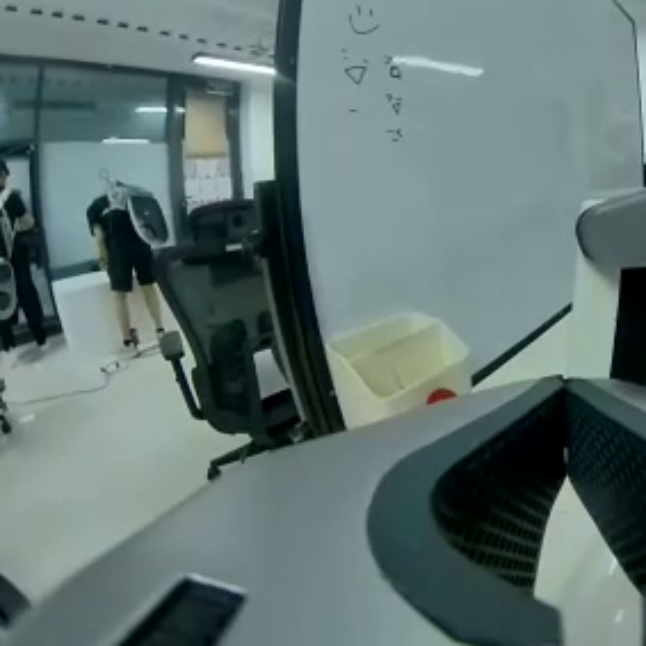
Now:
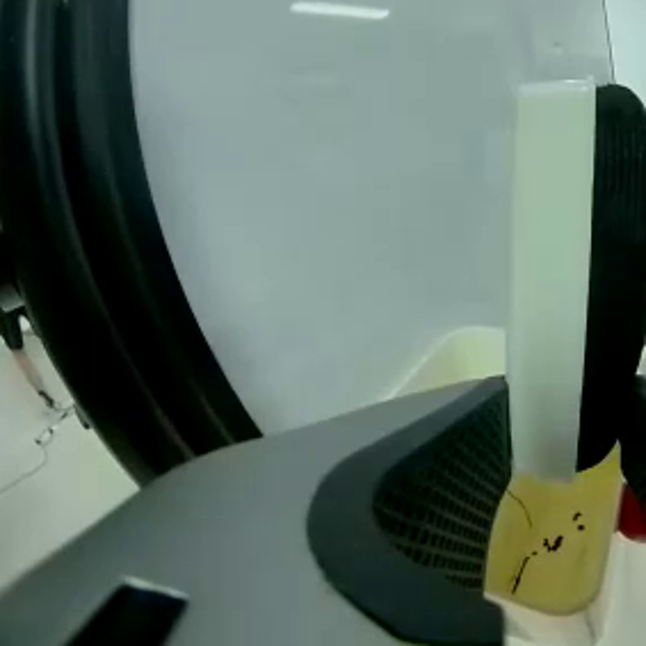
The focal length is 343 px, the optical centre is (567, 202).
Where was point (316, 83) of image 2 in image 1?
[361, 204]
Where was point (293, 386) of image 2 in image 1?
[333, 306]
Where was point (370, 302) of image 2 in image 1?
[370, 287]
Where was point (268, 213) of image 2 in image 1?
[338, 248]
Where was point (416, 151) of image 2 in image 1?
[404, 229]
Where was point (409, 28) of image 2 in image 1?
[408, 173]
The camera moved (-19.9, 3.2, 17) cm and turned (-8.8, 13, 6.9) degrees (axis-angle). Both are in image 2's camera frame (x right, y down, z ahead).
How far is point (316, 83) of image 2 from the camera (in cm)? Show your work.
In image 1: (361, 204)
Lens distortion: too large to triangulate
Depth by eye: about 11.3 cm
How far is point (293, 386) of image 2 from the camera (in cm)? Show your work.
In image 1: (333, 306)
Lens distortion: too large to triangulate
Depth by eye: about 9.2 cm
